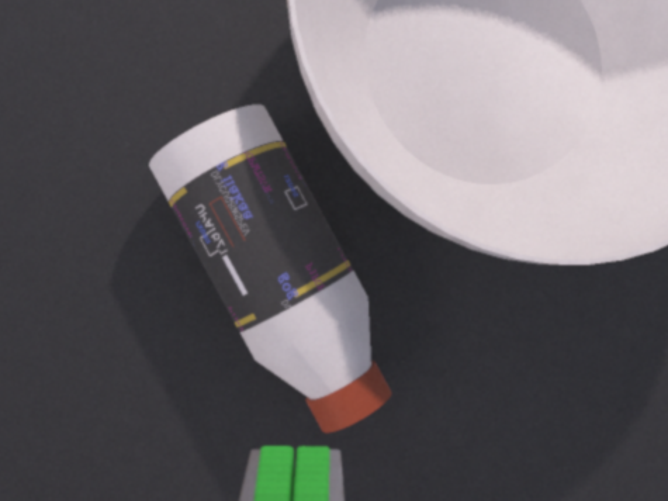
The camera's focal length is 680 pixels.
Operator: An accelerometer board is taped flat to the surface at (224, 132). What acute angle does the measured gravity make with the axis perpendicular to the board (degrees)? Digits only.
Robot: 10
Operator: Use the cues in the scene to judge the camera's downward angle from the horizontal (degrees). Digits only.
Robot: 81
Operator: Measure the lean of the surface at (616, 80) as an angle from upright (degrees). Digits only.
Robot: 45
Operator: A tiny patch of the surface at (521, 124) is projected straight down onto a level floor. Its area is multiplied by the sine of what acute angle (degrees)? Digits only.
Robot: 90
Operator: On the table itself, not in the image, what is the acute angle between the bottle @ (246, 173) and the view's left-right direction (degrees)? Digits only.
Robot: 61
